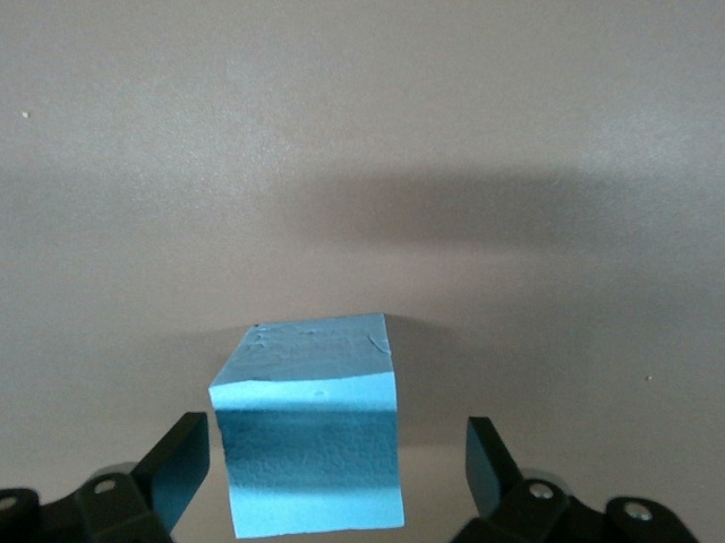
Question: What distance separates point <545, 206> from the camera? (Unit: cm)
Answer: roughly 18.8 cm

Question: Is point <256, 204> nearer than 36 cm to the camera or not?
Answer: yes

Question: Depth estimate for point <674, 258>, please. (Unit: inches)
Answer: roughly 7.6 in

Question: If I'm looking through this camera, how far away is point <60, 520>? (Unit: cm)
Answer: roughly 9.9 cm

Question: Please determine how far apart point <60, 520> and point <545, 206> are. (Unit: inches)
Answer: roughly 7.5 in

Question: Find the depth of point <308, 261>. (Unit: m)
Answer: roughly 0.191 m

